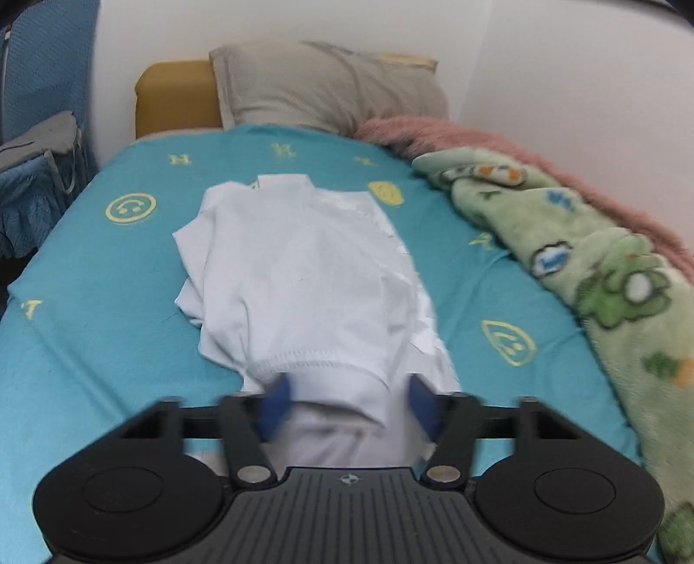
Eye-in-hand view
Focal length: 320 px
Query: What's the depth to point (272,239) (mm)? Tell me briefly.
Result: About 231mm.
Query: Estimate the distance between the camera and point (528,77). Use mm. Tell me briefly.
Result: Estimated at 709mm.
Query: Not the pixel distance, the real one: how far is point (542,85) from point (329,313) (mm)? Tell me briefly.
Result: Roughly 1011mm.
Query: What's the z-distance of point (542,85) from the camera (mm)? Answer in a sentence.
Result: It's about 673mm away.
Query: Which is more close to camera, point (103,247) or point (329,313)? Answer in a sentence.
Result: That would be point (329,313).
Query: Straight-line distance, point (272,239) to point (385,183) (mm)? Answer in a sentence.
Result: The distance is about 388mm.
